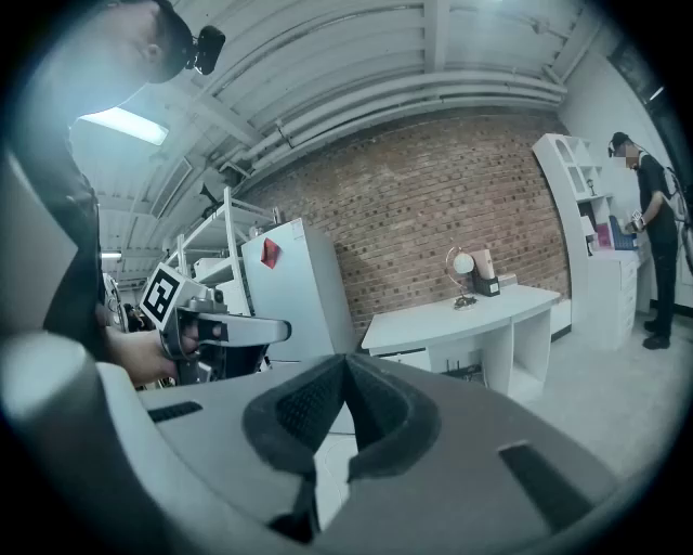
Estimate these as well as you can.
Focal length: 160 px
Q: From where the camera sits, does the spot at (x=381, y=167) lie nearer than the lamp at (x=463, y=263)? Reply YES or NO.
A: NO
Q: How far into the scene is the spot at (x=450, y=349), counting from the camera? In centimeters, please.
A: It's about 116.6 centimeters away.
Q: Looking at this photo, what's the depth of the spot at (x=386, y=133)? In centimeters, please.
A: Maybe 125.0 centimeters.
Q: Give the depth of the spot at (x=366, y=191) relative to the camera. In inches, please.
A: About 53.1 inches from the camera.
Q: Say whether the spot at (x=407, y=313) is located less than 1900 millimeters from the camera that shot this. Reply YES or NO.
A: YES
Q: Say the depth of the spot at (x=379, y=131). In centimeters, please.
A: Close to 126.2 centimeters.
